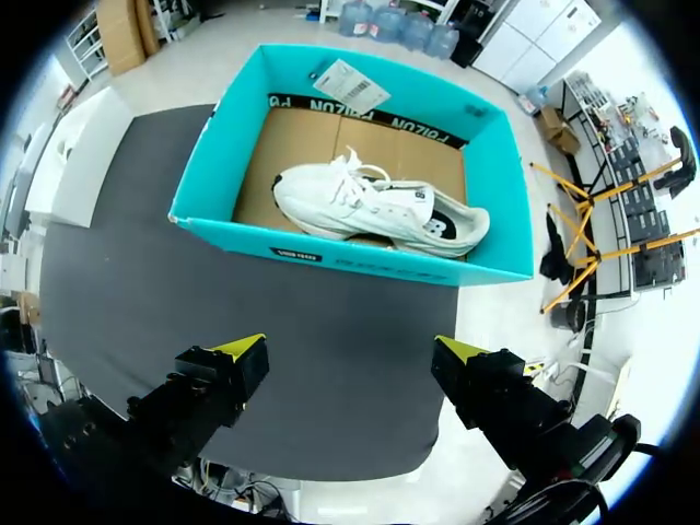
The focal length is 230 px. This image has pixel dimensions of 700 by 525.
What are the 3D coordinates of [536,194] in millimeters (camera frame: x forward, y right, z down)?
(1475, 1595, -551)

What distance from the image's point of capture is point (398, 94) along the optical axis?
30.0cm

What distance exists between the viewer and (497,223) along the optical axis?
0.30m

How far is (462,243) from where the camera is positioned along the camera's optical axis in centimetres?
26.3

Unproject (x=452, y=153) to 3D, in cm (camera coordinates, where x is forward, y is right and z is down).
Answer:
(40.1, 20.1, -20.9)

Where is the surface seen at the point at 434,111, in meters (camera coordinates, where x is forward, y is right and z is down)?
(0.319, 0.141, -0.250)

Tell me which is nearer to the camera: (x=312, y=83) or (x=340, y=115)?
(x=312, y=83)

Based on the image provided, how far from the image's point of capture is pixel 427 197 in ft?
0.81

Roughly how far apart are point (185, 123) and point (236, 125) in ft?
0.78

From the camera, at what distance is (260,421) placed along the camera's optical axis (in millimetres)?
281

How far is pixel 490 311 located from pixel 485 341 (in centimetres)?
19.4

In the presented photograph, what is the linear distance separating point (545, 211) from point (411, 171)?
1.94m

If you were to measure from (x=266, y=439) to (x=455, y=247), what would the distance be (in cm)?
41.5

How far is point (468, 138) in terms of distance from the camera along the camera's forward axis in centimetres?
36.3

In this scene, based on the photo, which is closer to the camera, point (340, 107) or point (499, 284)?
point (340, 107)

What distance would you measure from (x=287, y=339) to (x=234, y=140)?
0.952ft

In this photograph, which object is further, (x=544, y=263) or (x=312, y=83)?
(x=544, y=263)

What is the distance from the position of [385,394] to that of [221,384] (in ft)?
1.07

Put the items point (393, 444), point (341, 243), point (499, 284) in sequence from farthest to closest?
1. point (499, 284)
2. point (393, 444)
3. point (341, 243)

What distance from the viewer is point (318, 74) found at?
27.5 centimetres

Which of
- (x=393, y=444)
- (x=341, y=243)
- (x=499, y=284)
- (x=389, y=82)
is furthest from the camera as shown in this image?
(x=499, y=284)

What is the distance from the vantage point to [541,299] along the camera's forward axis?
1.33m

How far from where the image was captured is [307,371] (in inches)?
12.15
